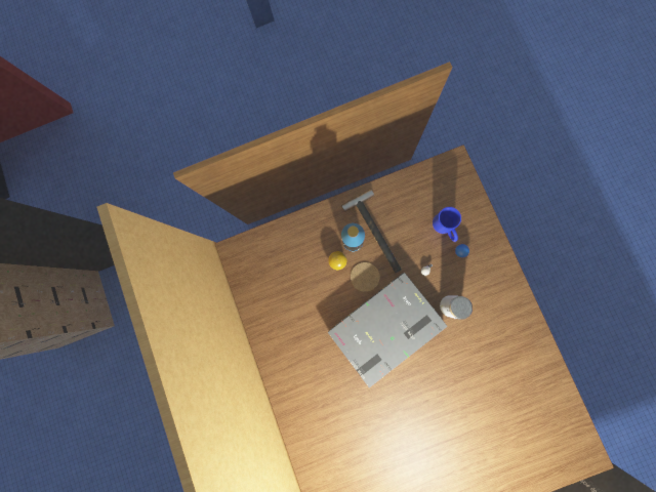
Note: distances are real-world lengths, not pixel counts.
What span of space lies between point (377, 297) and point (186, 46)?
1866 millimetres

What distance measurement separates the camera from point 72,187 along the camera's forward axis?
80.41 inches

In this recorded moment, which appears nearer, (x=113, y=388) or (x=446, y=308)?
(x=446, y=308)

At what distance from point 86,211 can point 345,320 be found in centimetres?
167.7

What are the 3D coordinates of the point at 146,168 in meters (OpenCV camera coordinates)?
(-0.992, -0.422, 2.028)

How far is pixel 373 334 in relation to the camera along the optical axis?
3.705 feet

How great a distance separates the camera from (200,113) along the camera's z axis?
2046 mm

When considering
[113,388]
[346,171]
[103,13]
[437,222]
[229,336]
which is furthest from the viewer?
[103,13]

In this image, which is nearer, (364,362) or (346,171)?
(364,362)

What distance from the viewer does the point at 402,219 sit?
4.013 feet

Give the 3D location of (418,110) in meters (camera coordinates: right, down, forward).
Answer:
(0.331, -0.495, 1.356)

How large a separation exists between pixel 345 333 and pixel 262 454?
0.39 m

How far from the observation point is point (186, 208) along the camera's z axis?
6.514 feet

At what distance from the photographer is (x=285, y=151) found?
49.75 inches

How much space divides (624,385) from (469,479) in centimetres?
115.1

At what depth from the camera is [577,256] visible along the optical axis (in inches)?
71.90

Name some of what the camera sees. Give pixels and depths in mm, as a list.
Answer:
- hammer (372, 226): 1201 mm
- bottle (353, 237): 1035 mm
- mug (448, 220): 1209 mm
- box (386, 329): 1129 mm

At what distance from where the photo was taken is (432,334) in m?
1.12
